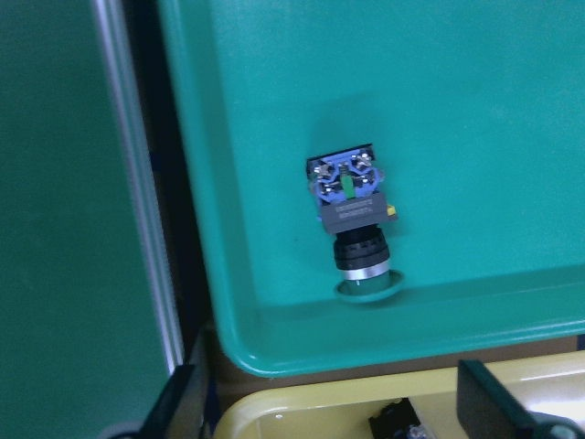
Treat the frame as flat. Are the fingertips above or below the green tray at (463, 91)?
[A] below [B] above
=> [A]
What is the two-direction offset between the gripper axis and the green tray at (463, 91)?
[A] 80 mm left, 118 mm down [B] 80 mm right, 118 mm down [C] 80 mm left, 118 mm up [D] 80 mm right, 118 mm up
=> [D]
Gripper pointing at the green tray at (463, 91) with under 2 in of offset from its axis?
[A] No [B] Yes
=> [A]
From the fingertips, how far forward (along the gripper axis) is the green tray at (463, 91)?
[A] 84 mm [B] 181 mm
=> [A]
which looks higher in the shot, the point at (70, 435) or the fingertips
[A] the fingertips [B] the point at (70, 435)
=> [A]
